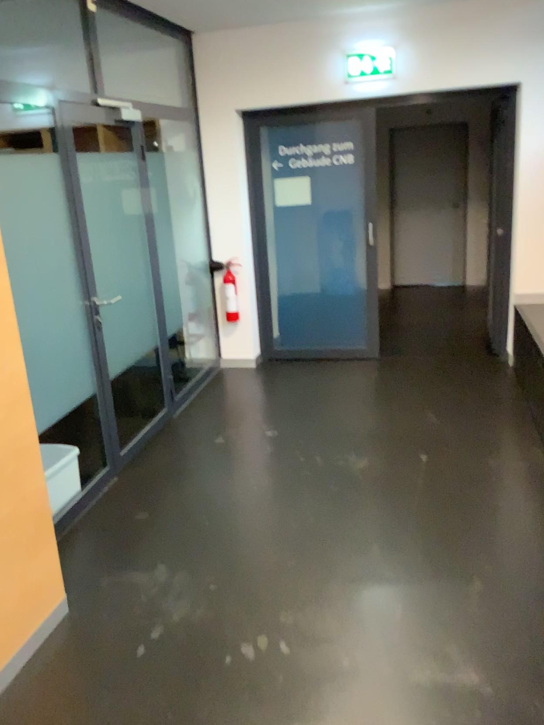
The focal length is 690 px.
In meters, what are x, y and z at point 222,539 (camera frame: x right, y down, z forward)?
(-0.23, 0.82, 3.16)

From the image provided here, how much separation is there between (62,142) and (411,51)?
255cm

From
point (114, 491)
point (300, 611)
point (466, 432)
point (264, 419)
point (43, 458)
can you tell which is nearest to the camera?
point (300, 611)

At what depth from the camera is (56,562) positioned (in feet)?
9.18

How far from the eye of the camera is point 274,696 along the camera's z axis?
7.21ft

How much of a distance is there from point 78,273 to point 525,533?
2498mm

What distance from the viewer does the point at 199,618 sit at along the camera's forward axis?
262cm

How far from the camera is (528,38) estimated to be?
4.44 meters

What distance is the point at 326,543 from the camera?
3.08 m

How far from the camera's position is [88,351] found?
12.0ft

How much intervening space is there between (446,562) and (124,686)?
1.38 meters

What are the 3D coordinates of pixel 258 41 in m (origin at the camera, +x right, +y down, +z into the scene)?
(-0.10, -2.29, 4.92)

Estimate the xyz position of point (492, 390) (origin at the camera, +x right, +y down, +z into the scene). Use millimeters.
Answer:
(1551, 196, 4865)

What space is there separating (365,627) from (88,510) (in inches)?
64.5

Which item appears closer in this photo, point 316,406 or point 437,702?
point 437,702

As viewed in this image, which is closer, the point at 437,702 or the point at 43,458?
the point at 437,702

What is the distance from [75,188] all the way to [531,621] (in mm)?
2822

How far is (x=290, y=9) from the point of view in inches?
177

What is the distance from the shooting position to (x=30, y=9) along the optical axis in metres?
3.59

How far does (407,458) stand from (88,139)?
96.8 inches

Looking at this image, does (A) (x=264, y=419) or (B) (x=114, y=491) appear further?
(A) (x=264, y=419)

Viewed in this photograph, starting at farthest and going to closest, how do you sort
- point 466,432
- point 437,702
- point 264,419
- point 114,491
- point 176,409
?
point 176,409 → point 264,419 → point 466,432 → point 114,491 → point 437,702

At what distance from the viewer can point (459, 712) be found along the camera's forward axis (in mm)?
2099
